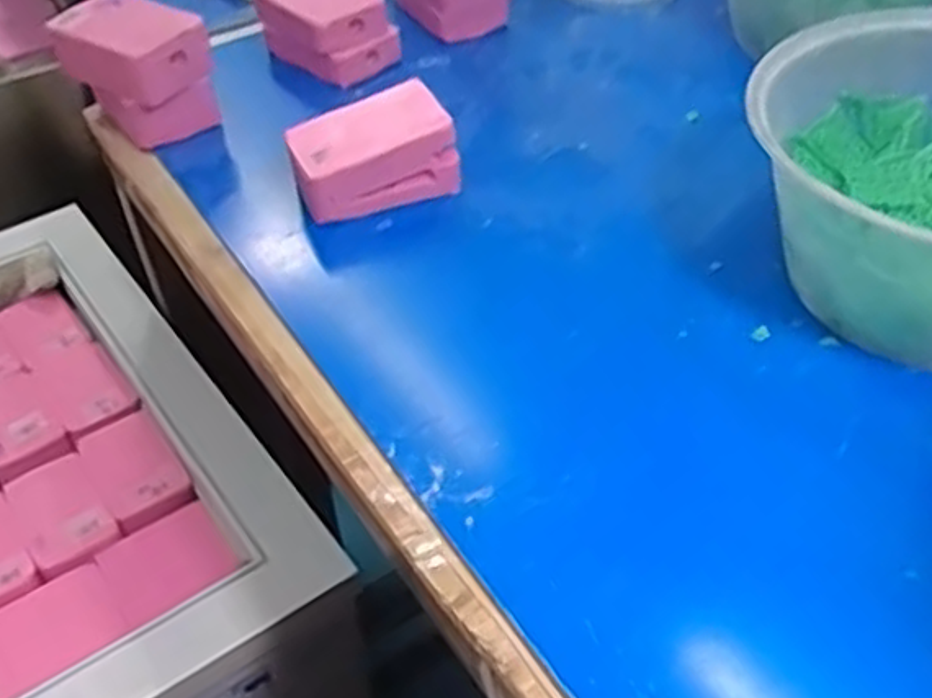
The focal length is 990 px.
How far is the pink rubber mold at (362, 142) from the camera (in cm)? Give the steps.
Edges: (293, 173), (455, 129)
Actual size ≈ 7.7 cm
Size in the image = √((455 - 293)² + (173 - 129)²) = 168 px
Distance = focal length · actual size / size in the image = 990 · 7.7 / 168 = 45.4 cm
